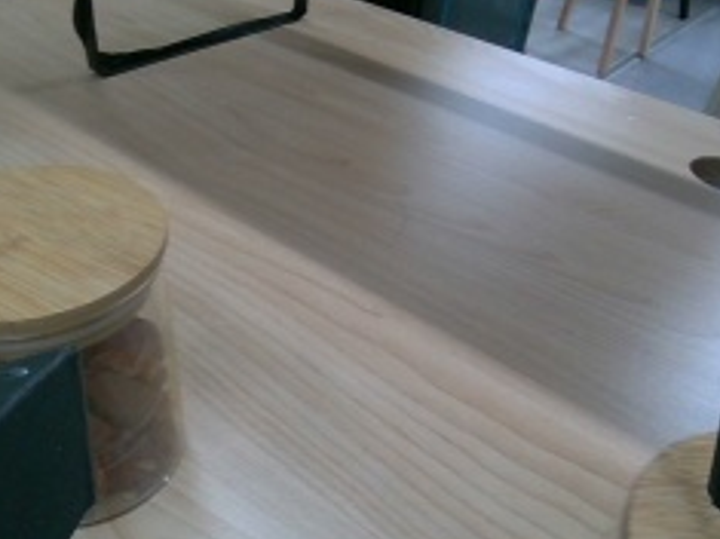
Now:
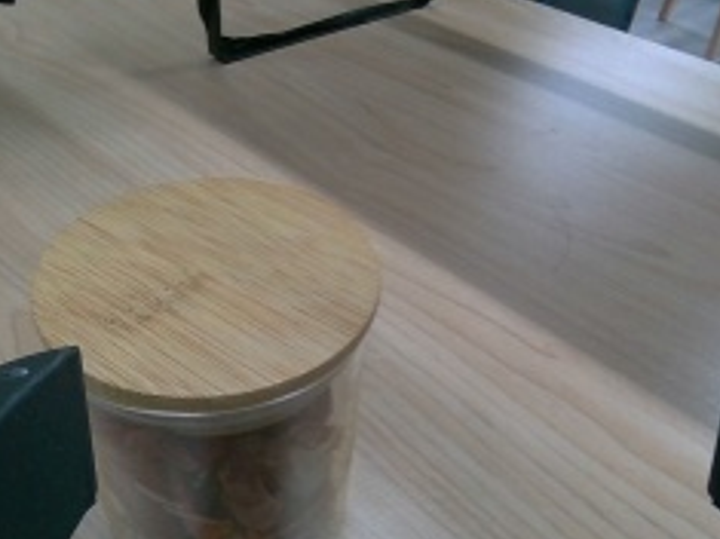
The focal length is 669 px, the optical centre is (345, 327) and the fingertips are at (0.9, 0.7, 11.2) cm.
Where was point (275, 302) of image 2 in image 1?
[77, 254]
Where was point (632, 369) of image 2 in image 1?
[449, 323]
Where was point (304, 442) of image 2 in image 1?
[113, 367]
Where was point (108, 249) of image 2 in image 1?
out of view
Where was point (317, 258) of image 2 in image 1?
[117, 222]
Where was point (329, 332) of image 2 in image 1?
[117, 273]
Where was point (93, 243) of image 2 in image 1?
out of view
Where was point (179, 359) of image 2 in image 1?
out of view
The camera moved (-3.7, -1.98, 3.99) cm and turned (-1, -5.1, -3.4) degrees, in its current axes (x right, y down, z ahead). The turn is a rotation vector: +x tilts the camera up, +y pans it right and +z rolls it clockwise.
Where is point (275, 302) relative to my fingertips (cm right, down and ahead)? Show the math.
In image 1: (77, 254)
Lens distortion: small
Without the rotation = (77, 254) rotated by (1, 5.1, 3.4) degrees = (148, 231)
Parallax in x = 148 − 275 = -127 px
Pixels from centre = 148 − 345 = -197 px
Depth = (focal length × move right − pixels from centre × move ahead) ÷ parallax = (669 × (-3.7) − (-197) × 3.99) ÷ (-127) = (-2475.3 − (-786.03)) ÷ (-127) = -1689.27 ÷ (-127) = 13.3 cm
Right of the camera = (x − centre x) × depth ÷ focal length = (275 − 345) × 13.3 ÷ 669 = -1.4 cm
Down from the camera = (y − centre y) × depth ÷ focal length = (302 − 327) × 13.3 ÷ 669 = -0.5 cm
Offset = (right, down, depth) − fingertips = (-1.4, -0.5, 13.3) − (0.9, 0.7, 11.2) = (-2.3, -1.2, 2.1) cm
Between the fingers? no
